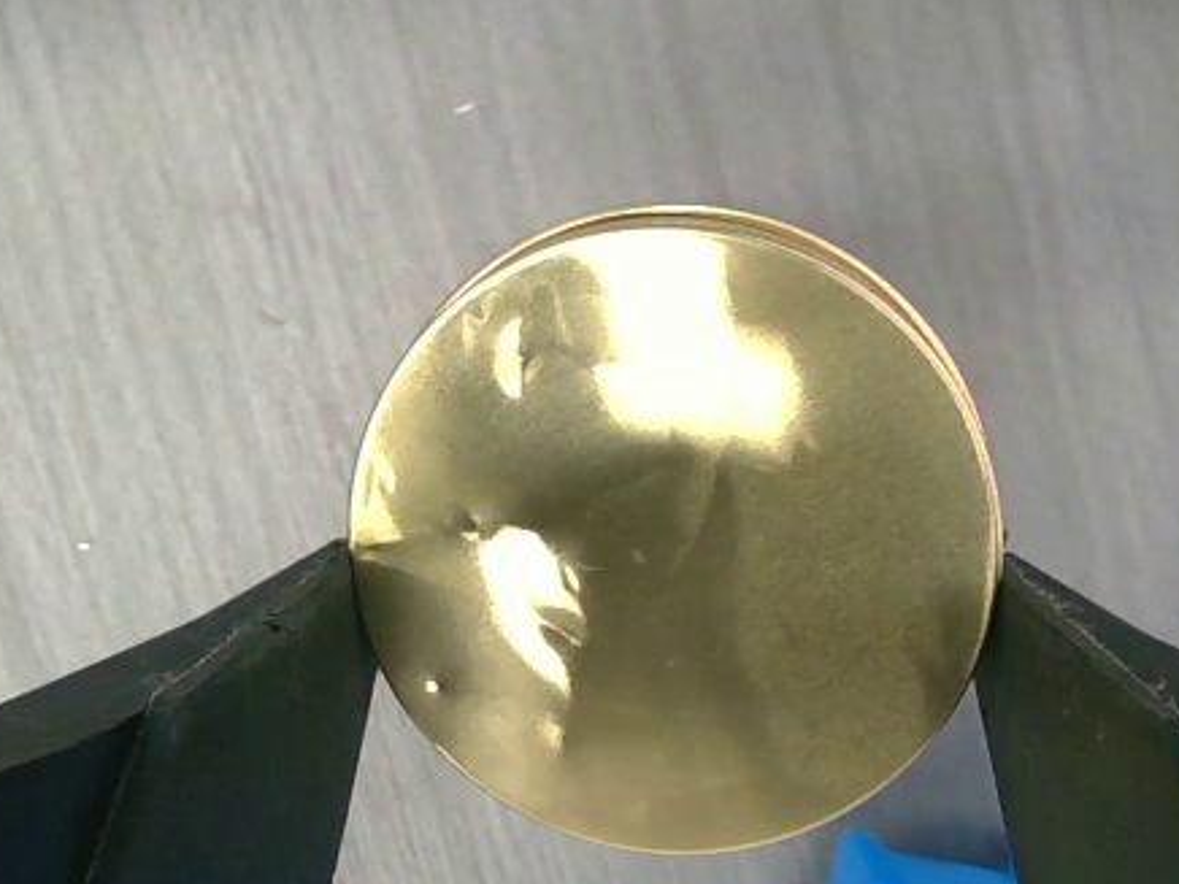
Would the gold lid make it through a 5 cm-wide passage?
Answer:
no
Find the depth of the gold lid. Answer in a sentence.
Answer:
As far as I can tell, the gold lid is 12.8 cm from the camera.
